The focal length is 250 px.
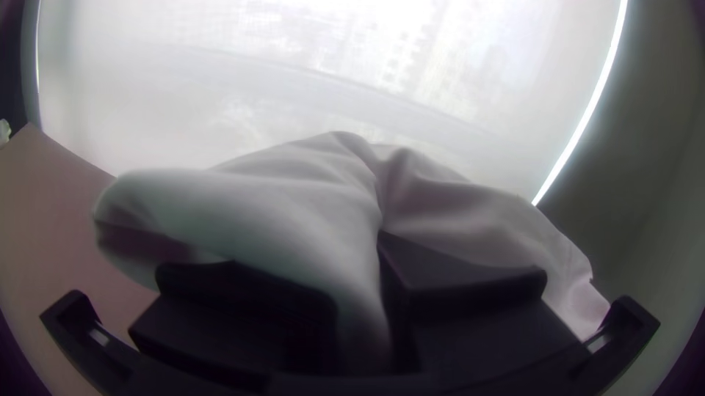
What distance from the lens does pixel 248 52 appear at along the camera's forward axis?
0.435m

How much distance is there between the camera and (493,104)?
412 millimetres

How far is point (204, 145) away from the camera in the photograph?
51.1 centimetres

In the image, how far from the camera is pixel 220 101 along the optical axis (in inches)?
18.67

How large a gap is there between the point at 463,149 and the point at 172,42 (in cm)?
68.2

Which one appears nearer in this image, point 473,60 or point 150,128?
point 473,60

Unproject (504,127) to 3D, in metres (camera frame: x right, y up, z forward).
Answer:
(0.297, 0.080, 0.427)

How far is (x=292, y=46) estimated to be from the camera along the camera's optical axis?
42.8 cm

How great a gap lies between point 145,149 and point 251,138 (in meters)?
0.343

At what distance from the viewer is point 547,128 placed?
0.406 meters

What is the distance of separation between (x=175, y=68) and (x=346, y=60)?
1.294 ft

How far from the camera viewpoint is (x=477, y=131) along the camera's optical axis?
0.444 meters

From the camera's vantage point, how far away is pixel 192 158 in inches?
20.45

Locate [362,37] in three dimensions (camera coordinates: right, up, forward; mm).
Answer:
(16, 232, 403)

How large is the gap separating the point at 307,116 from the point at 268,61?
139 mm

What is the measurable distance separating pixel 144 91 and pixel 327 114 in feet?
1.634

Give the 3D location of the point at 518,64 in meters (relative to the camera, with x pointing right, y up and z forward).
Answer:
(0.303, 0.191, 0.361)

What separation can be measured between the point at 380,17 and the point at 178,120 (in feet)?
1.637

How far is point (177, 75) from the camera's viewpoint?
17.53 inches

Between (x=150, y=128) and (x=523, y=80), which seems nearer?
(x=523, y=80)

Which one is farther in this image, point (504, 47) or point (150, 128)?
point (150, 128)
